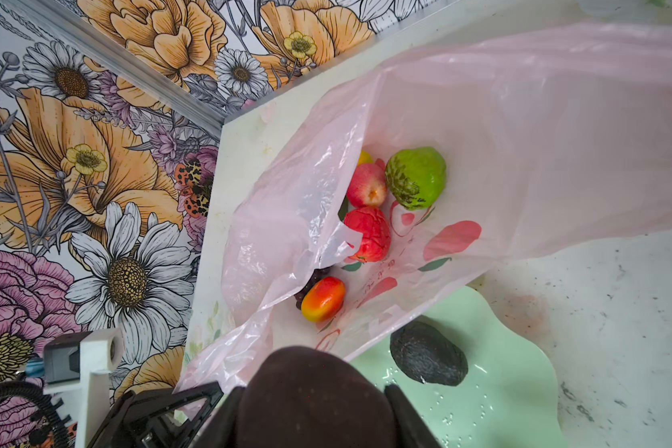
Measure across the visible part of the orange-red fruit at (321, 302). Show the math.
Physical span: about 7.3 cm
Opposite edges: (308, 319), (340, 280)
Span in pixels = sqrt((340 - 308)^2 + (319 - 280)^2) = 50 px
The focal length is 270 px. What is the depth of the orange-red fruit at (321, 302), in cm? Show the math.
Depth = focal length * physical span / span in pixels = 270 * 7.3 / 50 = 39.4 cm
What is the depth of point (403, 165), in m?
0.32
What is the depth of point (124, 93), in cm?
62.5
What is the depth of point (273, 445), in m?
0.06
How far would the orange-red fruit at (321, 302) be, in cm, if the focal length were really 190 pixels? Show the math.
Depth = focal length * physical span / span in pixels = 190 * 7.3 / 50 = 27.7 cm
